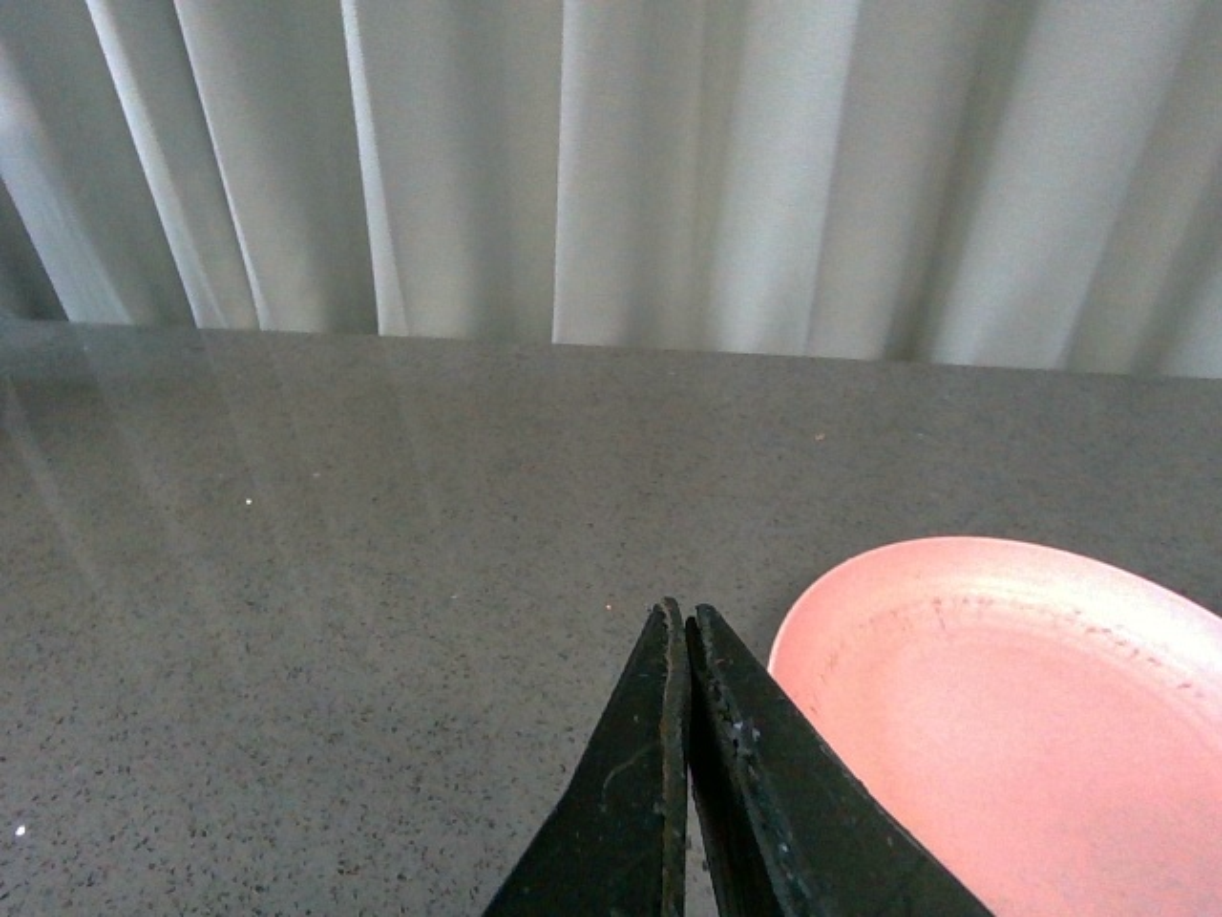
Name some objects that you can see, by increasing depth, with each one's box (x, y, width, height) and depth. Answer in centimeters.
pink plate: [769, 537, 453, 380]; 32.1 cm
white curtain: [0, 0, 1222, 376]; 53.9 cm

